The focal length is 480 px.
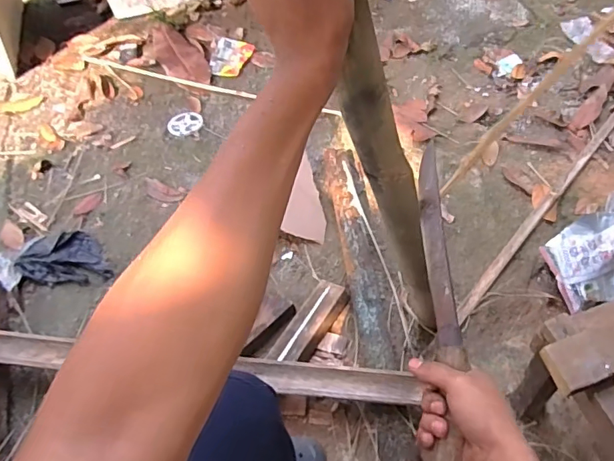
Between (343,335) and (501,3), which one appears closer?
(343,335)

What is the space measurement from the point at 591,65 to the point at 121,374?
1552 millimetres

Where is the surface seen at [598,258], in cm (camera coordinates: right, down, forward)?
(59.0, 5.6, 91.2)

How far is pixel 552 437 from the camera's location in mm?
820

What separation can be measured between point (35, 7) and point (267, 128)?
2.094 metres

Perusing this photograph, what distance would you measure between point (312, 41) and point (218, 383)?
0.211 m

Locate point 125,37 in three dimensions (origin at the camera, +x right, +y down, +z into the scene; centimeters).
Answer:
(-60.3, -65.7, 171.9)

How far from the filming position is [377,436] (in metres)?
0.869

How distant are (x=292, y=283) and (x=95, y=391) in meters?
0.856

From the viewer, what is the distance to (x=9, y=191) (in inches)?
55.10

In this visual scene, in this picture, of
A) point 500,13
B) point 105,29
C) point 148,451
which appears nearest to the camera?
point 148,451

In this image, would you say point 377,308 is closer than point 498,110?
Yes

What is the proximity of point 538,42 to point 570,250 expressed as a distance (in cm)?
84.3

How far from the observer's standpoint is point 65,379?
0.258m

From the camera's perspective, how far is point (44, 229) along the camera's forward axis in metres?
1.309

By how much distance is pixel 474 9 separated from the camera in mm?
1606

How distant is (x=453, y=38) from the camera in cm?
153.0

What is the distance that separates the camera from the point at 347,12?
306mm

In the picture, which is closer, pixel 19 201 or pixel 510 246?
pixel 510 246

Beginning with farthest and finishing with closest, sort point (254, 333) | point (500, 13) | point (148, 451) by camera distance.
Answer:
point (500, 13)
point (254, 333)
point (148, 451)

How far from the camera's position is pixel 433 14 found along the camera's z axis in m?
1.627

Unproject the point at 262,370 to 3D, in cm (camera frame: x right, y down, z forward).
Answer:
(-7.5, 25.6, 91.4)

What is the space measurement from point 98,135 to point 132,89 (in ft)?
0.674
